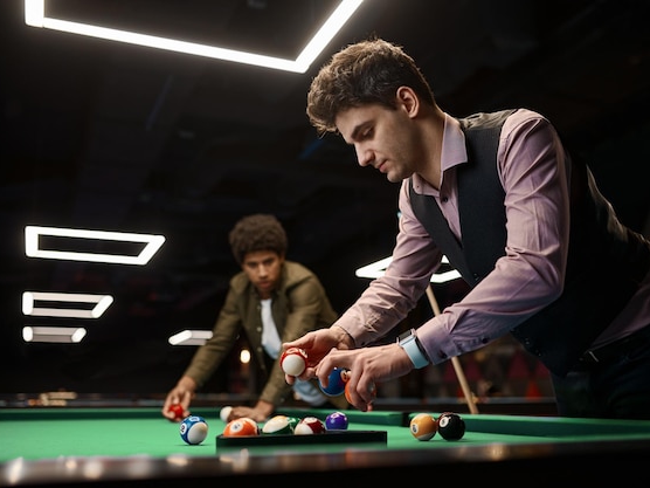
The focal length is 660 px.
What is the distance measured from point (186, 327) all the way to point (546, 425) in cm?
1509

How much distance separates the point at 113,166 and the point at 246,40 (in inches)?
131

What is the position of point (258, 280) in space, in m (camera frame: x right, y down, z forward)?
(-0.37, 0.20, 3.71)

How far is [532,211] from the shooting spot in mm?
1410

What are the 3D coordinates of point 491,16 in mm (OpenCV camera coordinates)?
(1071, -1458, 4242)

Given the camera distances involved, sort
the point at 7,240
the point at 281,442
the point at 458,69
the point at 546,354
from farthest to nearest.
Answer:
the point at 7,240 → the point at 458,69 → the point at 546,354 → the point at 281,442

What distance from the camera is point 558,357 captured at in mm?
1687

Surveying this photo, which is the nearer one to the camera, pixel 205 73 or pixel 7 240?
pixel 205 73

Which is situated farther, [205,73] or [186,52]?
[205,73]

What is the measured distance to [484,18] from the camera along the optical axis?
424 cm

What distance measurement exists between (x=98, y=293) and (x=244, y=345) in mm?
4214

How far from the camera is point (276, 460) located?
0.83m

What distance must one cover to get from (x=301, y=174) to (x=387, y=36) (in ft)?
7.67

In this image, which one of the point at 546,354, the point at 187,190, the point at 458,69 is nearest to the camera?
the point at 546,354

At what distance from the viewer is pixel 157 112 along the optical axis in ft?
17.8

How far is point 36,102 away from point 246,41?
3.46 m

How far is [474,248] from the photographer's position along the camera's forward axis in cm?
172

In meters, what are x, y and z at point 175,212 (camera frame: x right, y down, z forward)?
(-1.97, -0.42, 8.68)

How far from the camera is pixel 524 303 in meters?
1.39

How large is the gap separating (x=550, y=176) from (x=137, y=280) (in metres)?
12.4

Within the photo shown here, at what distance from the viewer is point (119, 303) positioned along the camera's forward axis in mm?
15098

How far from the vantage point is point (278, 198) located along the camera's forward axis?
7942 mm
